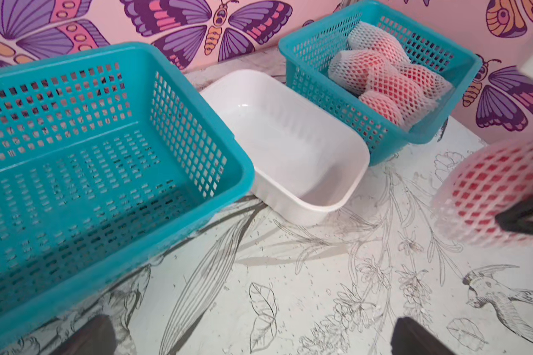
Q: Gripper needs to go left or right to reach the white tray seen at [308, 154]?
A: right
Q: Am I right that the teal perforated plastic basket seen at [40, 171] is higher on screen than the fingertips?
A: yes
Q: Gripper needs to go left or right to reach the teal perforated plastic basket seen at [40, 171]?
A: left
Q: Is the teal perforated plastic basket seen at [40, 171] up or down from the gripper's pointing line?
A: down
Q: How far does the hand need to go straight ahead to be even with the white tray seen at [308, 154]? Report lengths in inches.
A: 14.3 in
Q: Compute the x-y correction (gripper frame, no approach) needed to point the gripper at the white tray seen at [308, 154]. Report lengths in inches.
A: right by 3.5 in / down by 3.9 in
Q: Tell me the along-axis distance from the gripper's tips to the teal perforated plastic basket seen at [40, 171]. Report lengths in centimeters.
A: 25.8 cm
